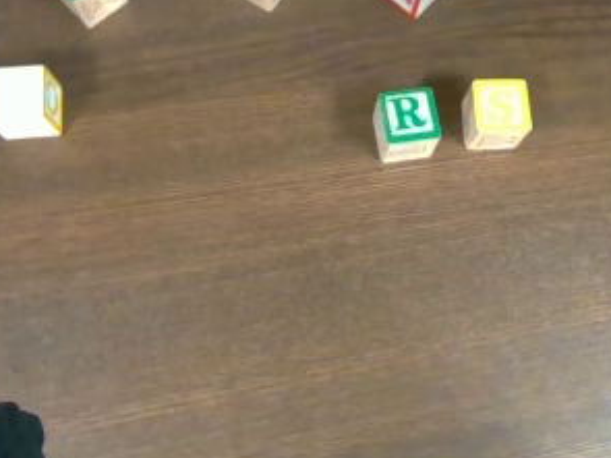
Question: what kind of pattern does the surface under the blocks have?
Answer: Wood grain

Question: Please check if the yellow cube @ (498, 112)'s width goes beyond 70 millimetres. Return a boolean.
Answer: False

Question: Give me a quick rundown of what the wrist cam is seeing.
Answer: A brown wood-grain surface seen from above, with several small toy blocks scattered toward the top of the view. Some blocks are cut off by the top and left edges, and most of the surface is bare. A dark object, probably part of the gripper, pokes in at the bottom-left corner.

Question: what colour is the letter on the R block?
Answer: Green

